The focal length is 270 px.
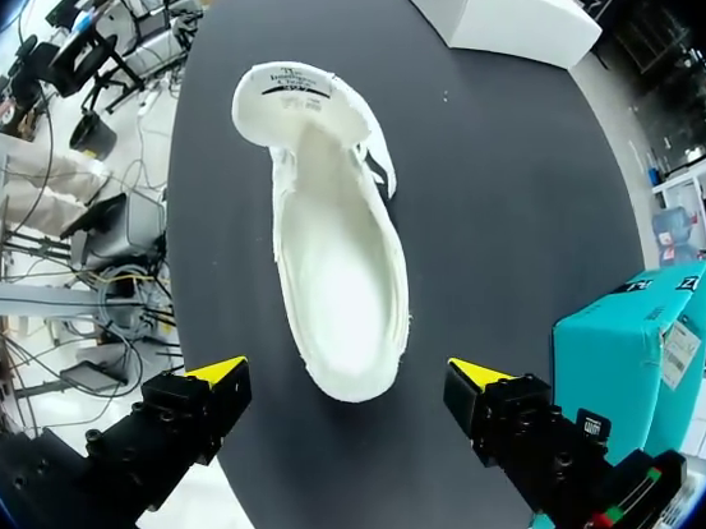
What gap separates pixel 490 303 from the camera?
248 mm

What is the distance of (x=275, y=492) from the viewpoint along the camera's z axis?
21.9cm

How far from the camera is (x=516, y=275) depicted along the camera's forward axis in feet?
0.827

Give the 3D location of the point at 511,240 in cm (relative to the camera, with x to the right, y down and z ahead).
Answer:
(17.1, -2.6, 25.6)

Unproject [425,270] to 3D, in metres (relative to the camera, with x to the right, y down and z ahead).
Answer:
(0.069, 0.005, 0.251)

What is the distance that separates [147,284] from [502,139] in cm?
113.6

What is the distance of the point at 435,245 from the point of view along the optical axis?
25.4 centimetres

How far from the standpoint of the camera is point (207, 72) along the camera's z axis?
28.2cm

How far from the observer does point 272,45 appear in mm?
287

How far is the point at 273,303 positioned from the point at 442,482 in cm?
28.0

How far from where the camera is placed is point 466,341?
24.4cm

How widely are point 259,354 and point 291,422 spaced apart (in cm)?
7.7

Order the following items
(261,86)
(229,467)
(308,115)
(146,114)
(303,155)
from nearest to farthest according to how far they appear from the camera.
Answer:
(261,86), (308,115), (303,155), (229,467), (146,114)

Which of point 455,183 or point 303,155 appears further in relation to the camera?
point 455,183

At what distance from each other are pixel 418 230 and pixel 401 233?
0.055 ft

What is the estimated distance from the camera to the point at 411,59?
0.284 meters

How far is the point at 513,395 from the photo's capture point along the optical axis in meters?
0.063

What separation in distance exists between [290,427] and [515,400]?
0.781 feet

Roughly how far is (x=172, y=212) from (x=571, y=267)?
48.0cm

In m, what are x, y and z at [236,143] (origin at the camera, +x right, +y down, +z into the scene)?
(-0.131, -0.138, 0.265)

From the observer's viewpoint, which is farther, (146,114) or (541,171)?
(146,114)

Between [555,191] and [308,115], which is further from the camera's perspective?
[555,191]

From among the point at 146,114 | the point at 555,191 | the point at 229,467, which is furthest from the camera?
the point at 146,114
